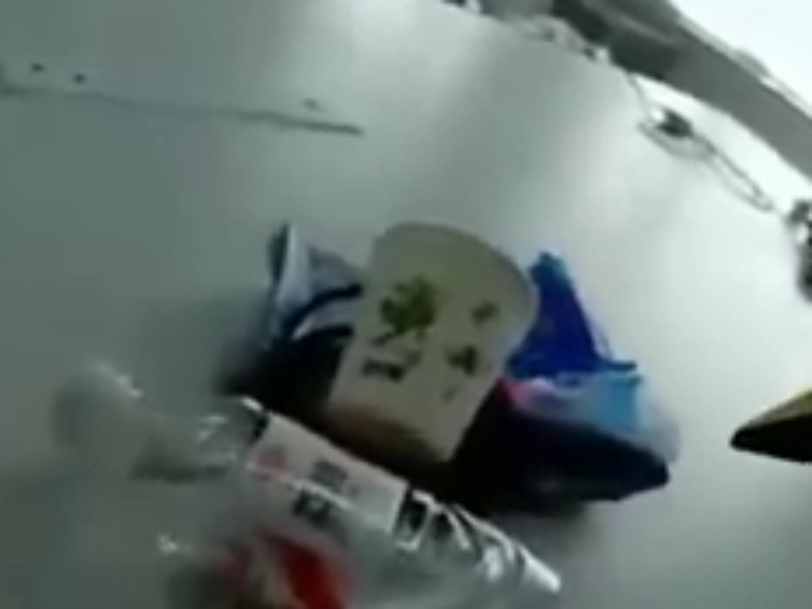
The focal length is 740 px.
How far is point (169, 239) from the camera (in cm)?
37.2
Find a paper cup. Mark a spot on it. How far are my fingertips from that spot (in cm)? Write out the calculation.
Where the fingertips would meet: pixel (389, 604), depth ≈ 12.4 cm
Paper cup: pixel (449, 302), depth ≈ 28.3 cm
Ahead = object depth - fingertip depth = 28.3 - 12.4 = 15.9 cm
Right of the fingertips ≈ 2.0 cm
Down from the fingertips ≈ -5.6 cm
Distance = sqrt(ahead^2 + right^2 + down^2) = sqrt(15.9^2 + 2.0^2 + (-5.6)^2) = 17.0 cm
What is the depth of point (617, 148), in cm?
94.8
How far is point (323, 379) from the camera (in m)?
0.327
